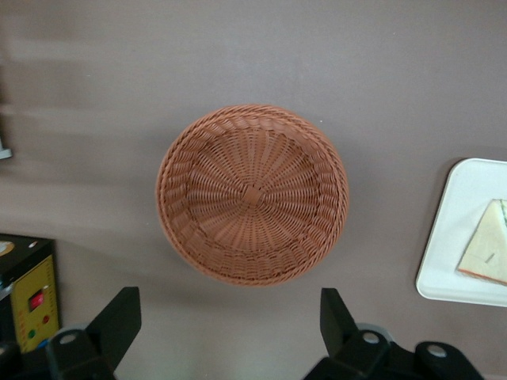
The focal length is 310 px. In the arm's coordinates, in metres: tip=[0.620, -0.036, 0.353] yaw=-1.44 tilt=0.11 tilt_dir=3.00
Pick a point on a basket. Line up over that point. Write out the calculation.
Basket: at (253, 194)
Spot straight below the gripper: (253, 168)
Gap right in the picture: about -0.001 m
Gap up in the picture: about -0.043 m
Picture right, in the arm's axes = (cos(yaw), sin(yaw)) = (cos(-1.44), sin(-1.44)) = (0.130, -0.991)
Picture up, in the arm's axes = (-sin(yaw), cos(yaw)) = (0.991, 0.130)
Move = gap right * picture right + gap up * picture up = -0.001 * (0.130, -0.991) + (-0.043) * (0.991, 0.130) = (-0.043, -0.005) m
Goal = tip + move = (0.620, -0.036) + (-0.043, -0.005) = (0.577, -0.041) m
Length of the move = sqrt((-0.043)^2 + (-0.005)^2) = 0.043 m
Lined up before the move (within 0.02 m)? 0.043 >= 0.02, so no
